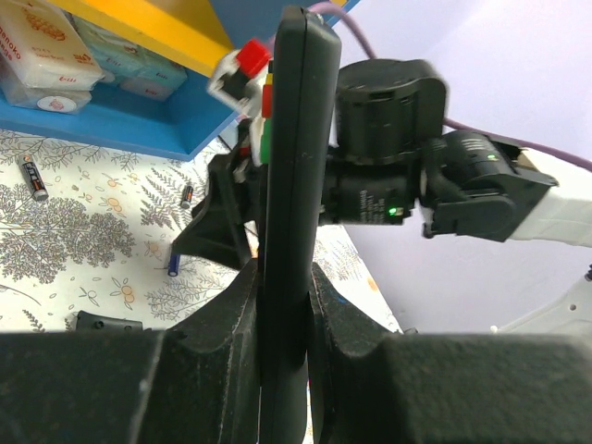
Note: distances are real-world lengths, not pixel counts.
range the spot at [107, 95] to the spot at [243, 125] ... 0.22 m
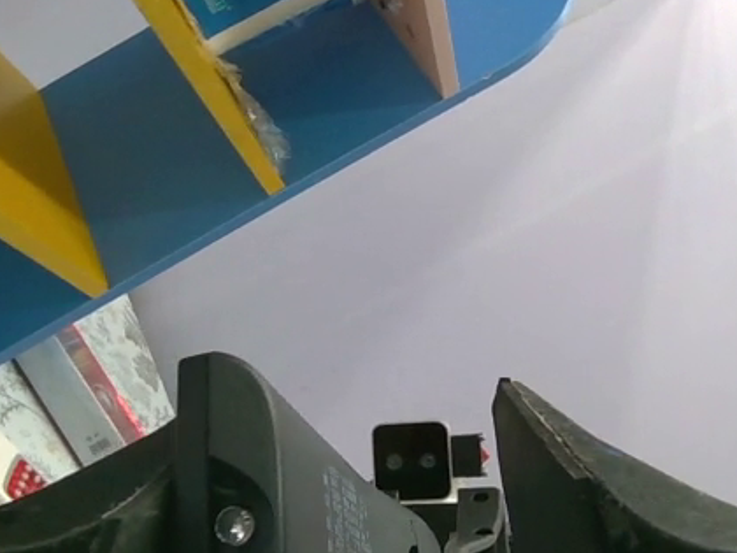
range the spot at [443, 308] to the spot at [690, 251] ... 0.31 m
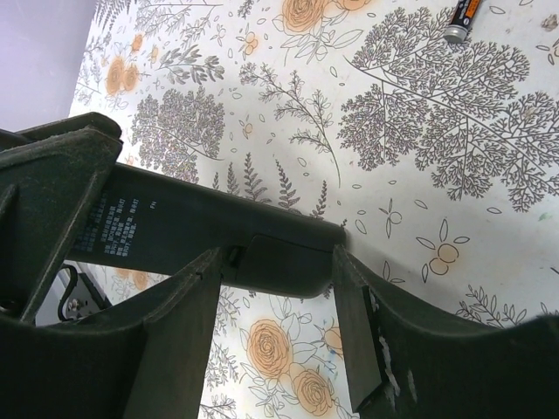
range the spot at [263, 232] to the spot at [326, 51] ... 0.13 m
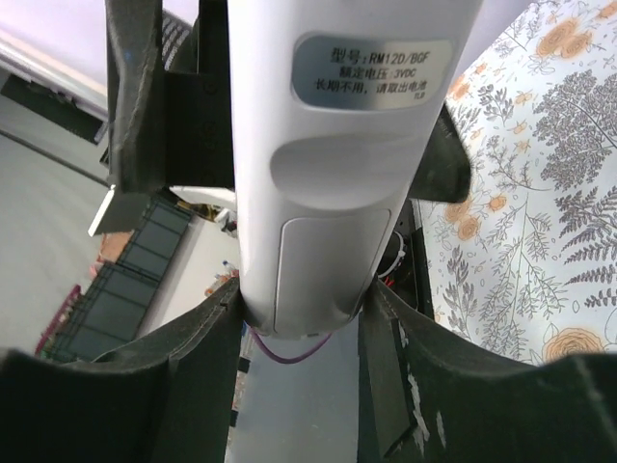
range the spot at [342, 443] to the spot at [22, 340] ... 2.58 m
